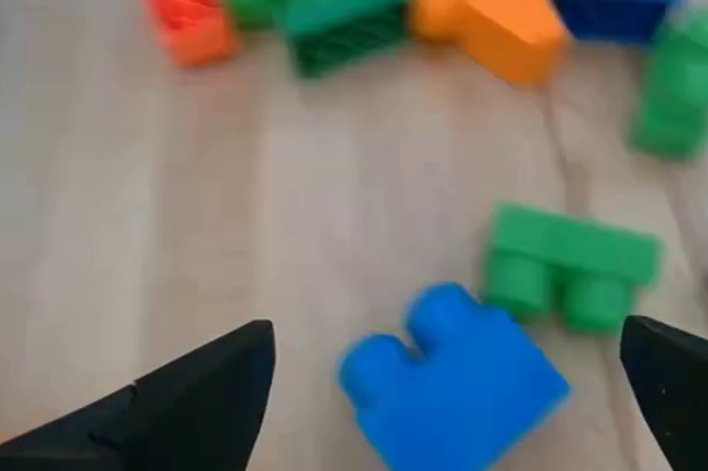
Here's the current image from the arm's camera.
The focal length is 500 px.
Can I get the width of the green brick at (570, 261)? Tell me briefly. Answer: 2.3 inches wide.
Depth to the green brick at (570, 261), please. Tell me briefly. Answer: The green brick at (570, 261) sits about 7.2 inches away.
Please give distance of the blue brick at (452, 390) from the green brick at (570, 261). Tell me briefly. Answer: They're about 2.5 inches apart.
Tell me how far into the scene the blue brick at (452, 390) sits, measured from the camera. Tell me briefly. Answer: Close to 6.5 inches.
